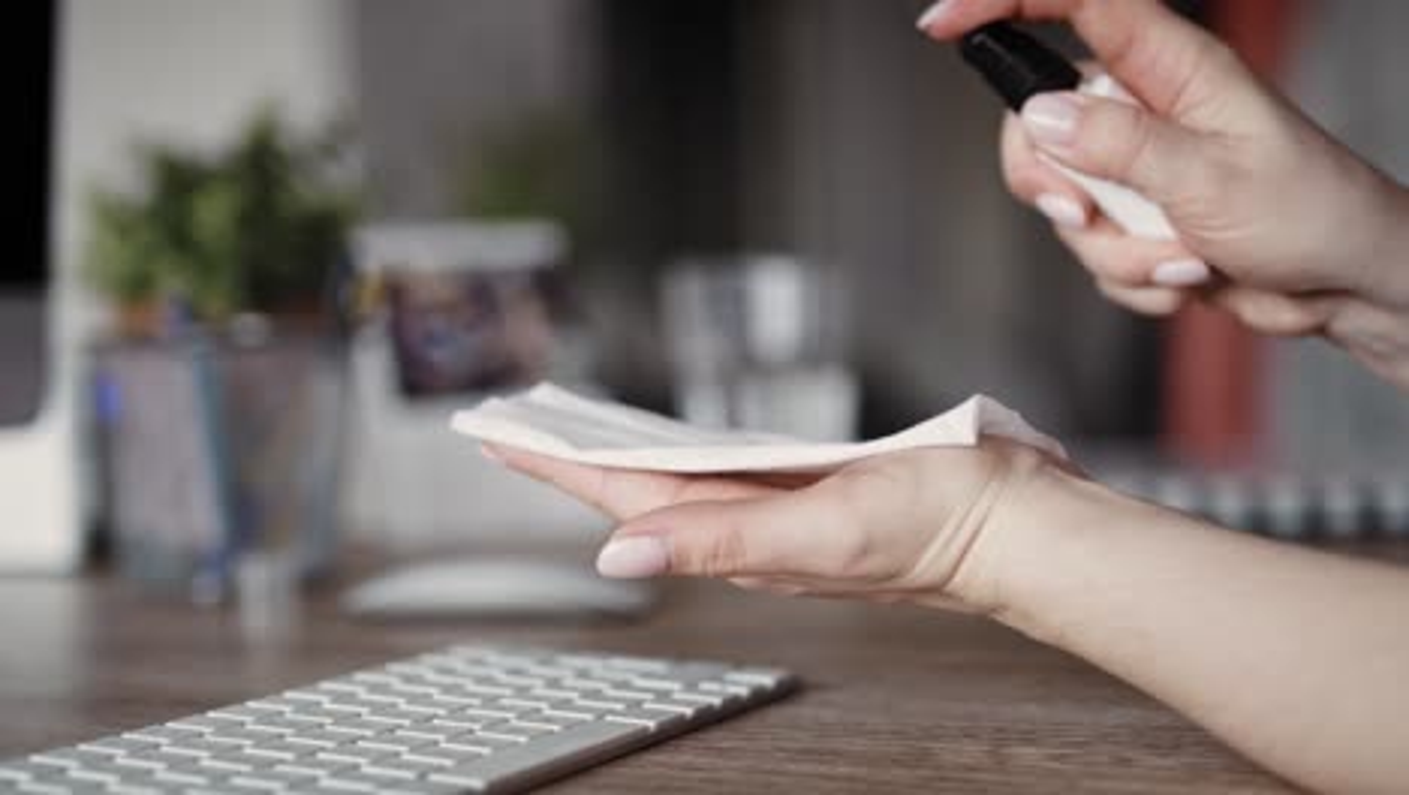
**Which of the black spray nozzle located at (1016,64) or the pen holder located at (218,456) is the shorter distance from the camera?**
black spray nozzle

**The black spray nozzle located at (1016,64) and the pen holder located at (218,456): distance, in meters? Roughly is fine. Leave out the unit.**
0.41

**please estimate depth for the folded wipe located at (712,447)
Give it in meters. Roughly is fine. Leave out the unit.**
0.81

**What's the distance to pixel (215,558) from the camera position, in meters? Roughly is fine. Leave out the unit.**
1.19

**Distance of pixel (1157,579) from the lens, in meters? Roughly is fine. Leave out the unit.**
0.74

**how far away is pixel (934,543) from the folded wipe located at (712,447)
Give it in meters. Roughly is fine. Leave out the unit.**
0.09

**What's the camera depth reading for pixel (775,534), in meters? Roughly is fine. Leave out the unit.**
0.74

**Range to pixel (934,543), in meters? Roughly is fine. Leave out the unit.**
0.75

